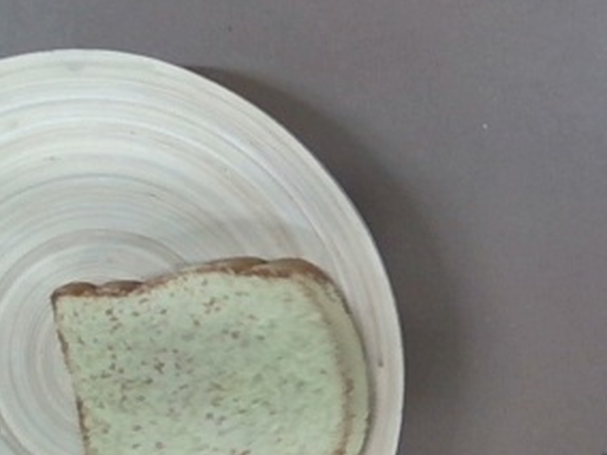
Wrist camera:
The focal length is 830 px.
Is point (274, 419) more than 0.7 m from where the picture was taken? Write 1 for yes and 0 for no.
0

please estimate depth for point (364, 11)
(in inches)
14.8

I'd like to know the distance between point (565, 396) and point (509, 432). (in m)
0.032

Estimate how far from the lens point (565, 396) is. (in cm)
38.1

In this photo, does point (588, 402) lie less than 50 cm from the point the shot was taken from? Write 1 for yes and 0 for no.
1

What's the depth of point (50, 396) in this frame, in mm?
429

